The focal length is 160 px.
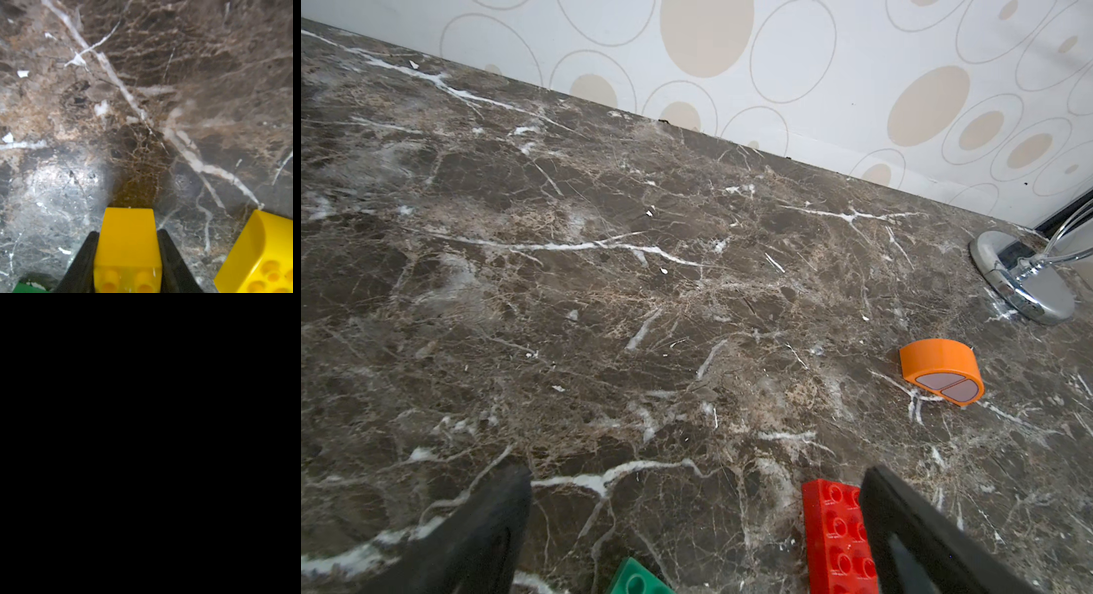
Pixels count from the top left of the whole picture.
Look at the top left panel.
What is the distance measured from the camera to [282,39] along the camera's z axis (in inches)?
3.49

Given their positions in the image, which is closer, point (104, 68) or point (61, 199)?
point (104, 68)

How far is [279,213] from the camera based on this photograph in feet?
0.388

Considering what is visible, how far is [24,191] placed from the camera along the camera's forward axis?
4.05 inches

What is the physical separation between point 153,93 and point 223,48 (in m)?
0.040

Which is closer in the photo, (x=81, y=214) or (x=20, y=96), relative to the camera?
(x=20, y=96)

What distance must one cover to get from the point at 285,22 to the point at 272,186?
0.084 m

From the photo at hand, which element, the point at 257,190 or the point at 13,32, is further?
the point at 257,190

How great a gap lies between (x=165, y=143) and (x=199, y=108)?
0.026 metres

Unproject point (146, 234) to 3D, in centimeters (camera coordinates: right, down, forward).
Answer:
(-0.1, 4.3, 8.8)

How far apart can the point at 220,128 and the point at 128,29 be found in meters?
0.070

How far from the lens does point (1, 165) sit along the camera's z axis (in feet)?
0.318

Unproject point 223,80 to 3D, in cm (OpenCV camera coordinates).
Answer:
(4.0, -3.3, 9.2)

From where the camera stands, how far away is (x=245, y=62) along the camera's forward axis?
0.297 feet

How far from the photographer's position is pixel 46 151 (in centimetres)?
9.6

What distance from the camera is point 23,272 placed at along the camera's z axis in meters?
0.123

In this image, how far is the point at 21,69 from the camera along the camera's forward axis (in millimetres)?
83
